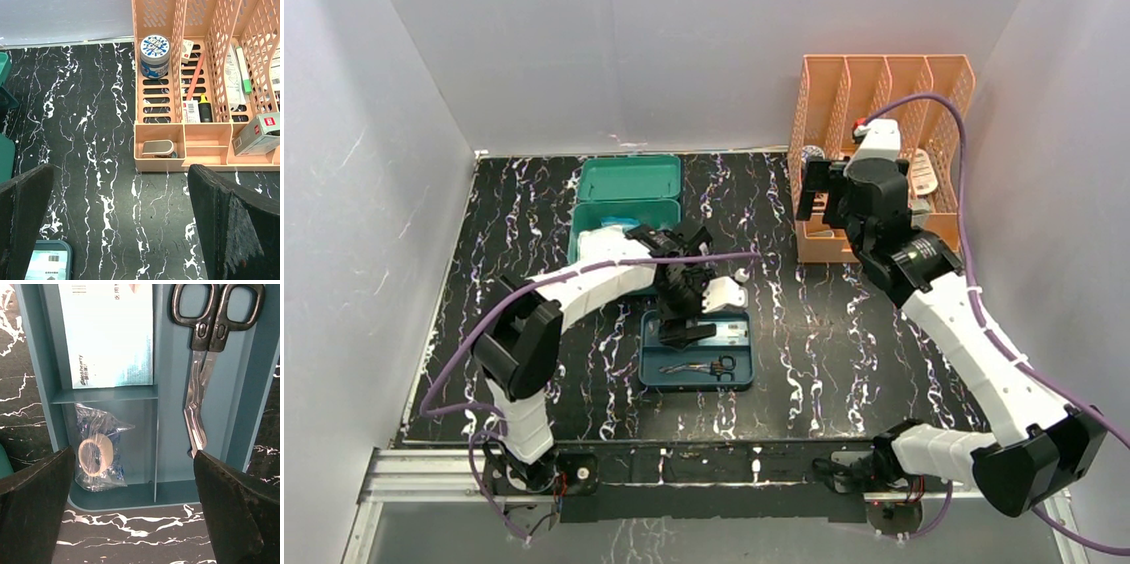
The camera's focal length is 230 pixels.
Query: How far off is the round blue-white jar seen at (x=154, y=55) from whoever took this picture?
[A] 25.4 cm
[B] 14.1 cm
[C] 45.8 cm
[D] 82.8 cm
Result: C
Query: How much distance lies between the spot at pixel (x=57, y=193) and the grey box seen at (x=267, y=133), point to point?
[A] 37.9 cm
[B] 24.7 cm
[C] 58.0 cm
Result: A
Query: I'd like the distance from the camera to the tray seen at (x=47, y=262).
[A] 39.2 cm
[B] 18.3 cm
[C] 84.3 cm
[D] 181.2 cm
Result: A
Query: Estimate the true distance between the tray seen at (x=47, y=262) and the round blue-white jar seen at (x=154, y=55).
[A] 12.9 cm
[B] 43.4 cm
[C] 23.6 cm
[D] 79.6 cm
Result: B
Query: camera to the grey box seen at (x=267, y=133) distance pls
[A] 155.6 cm
[B] 71.9 cm
[C] 33.2 cm
[D] 15.3 cm
Result: C
Query: I need the depth offset of the spot at pixel (x=31, y=80) relative to the spot at pixel (x=111, y=184), please.
[A] 4.5 cm
[B] 9.4 cm
Result: B
Query: For the spot at pixel (x=237, y=92) and the spot at pixel (x=35, y=250), whose distance to the camera is larger?
[A] the spot at pixel (x=35, y=250)
[B] the spot at pixel (x=237, y=92)
Result: B
Query: Camera distance of the spot at pixel (x=80, y=83)?
[A] 53.1 cm
[B] 24.3 cm
Result: A
